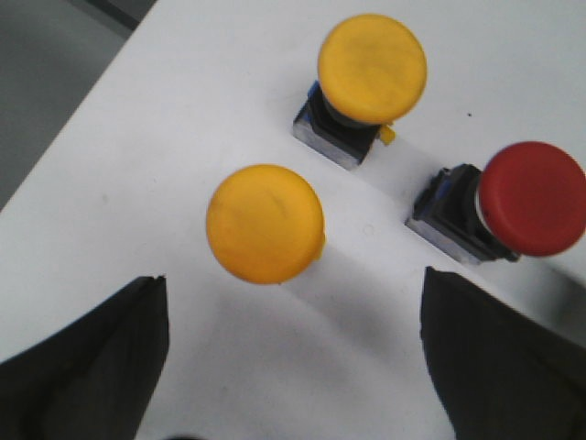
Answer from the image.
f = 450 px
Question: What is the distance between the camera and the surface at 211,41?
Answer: The depth is 0.23m.

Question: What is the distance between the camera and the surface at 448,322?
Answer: The depth is 0.11m.

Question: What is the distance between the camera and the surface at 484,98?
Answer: The depth is 0.24m.

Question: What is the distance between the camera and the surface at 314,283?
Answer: The depth is 0.22m.

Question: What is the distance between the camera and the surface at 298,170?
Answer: The depth is 0.22m.

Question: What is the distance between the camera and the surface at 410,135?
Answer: The depth is 0.23m.

